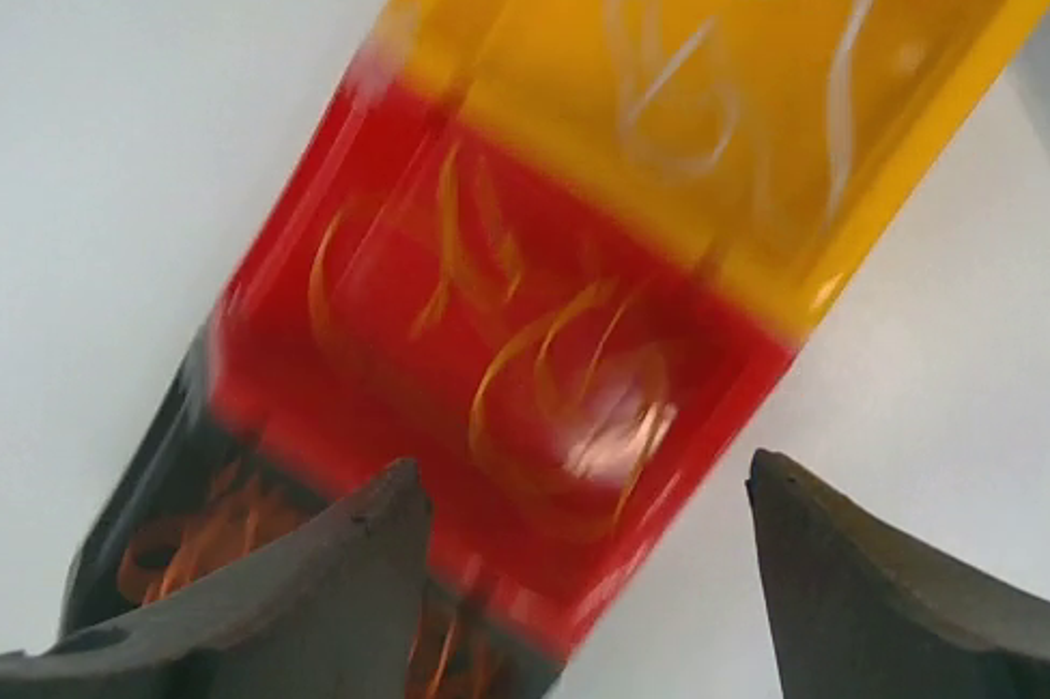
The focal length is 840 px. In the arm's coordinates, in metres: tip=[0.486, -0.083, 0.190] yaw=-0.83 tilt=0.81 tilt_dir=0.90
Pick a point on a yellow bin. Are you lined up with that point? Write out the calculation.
Yellow bin: pixel (734, 37)
Where the gripper would land, going straight down: (660, 390)
Gap right in the picture ≈ 0.023 m
Gap up in the picture ≈ 0.120 m
Picture right, in the arm's axes = (cos(yaw), sin(yaw)) = (cos(-0.83), sin(-0.83)) = (0.675, -0.738)
Picture up, in the arm's axes = (-sin(yaw), cos(yaw)) = (0.738, 0.675)
Move = gap right · picture right + gap up · picture up = 0.023 · (0.675, -0.738) + 0.120 · (0.738, 0.675) = (0.104, 0.064) m
New position = tip + move = (0.486, -0.083) + (0.104, 0.064) = (0.590, -0.019) m
Length of the move = √(0.104² + 0.064²) = 0.122 m
Lined up (within 0.02 m)? 0.122 ≥ 0.02, so no
